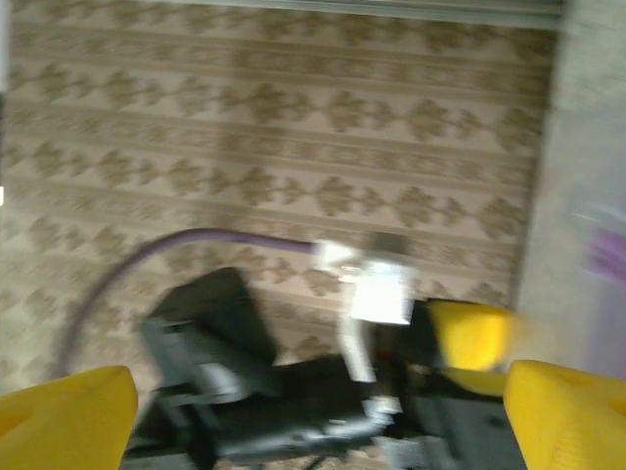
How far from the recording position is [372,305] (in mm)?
194

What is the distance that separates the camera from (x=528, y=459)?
0.085 m

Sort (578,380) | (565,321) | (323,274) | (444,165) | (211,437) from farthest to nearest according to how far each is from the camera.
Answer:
(323,274) → (444,165) → (565,321) → (211,437) → (578,380)

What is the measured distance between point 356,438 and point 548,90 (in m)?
0.612

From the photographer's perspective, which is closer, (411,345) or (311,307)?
(411,345)

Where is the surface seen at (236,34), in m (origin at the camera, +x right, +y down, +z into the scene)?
(-0.130, -0.340, 0.652)

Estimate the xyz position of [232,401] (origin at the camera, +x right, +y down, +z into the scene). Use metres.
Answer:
(-0.045, 0.092, 0.213)

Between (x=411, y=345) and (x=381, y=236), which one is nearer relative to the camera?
(x=381, y=236)

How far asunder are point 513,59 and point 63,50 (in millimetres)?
777

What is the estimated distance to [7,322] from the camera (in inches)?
30.46

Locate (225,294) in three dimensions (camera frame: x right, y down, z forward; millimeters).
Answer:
(-46, 32, 204)

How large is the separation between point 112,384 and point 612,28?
541 millimetres

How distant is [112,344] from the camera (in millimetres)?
740

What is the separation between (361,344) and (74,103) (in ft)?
2.447

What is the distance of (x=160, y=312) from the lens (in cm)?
21.2

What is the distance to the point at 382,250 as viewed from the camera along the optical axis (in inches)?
7.62

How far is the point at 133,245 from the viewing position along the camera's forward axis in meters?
0.718

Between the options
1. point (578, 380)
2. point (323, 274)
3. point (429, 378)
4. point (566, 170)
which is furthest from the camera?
point (323, 274)

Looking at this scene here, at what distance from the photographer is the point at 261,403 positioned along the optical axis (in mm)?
228

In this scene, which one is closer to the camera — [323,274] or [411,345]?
[411,345]

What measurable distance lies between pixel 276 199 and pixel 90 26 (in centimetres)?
46.0

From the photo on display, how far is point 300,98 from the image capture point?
0.648m

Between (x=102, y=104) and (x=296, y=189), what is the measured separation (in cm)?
39.0
